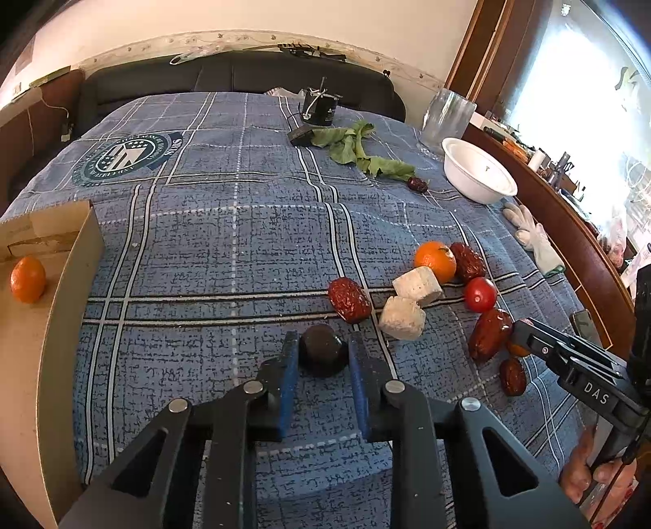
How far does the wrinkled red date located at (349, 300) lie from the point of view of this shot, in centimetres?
The wrinkled red date located at (349, 300) sits about 14.0 centimetres away.
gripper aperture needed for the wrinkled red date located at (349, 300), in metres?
0.019 metres, roughly.
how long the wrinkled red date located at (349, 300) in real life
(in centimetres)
Around 2.8 centimetres, longest side.
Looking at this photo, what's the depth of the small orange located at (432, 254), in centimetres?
It's about 17.6 centimetres away.
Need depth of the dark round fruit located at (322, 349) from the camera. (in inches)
Close to 4.5 inches.
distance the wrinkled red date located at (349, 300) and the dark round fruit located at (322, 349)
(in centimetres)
Just about 3.6 centimetres.
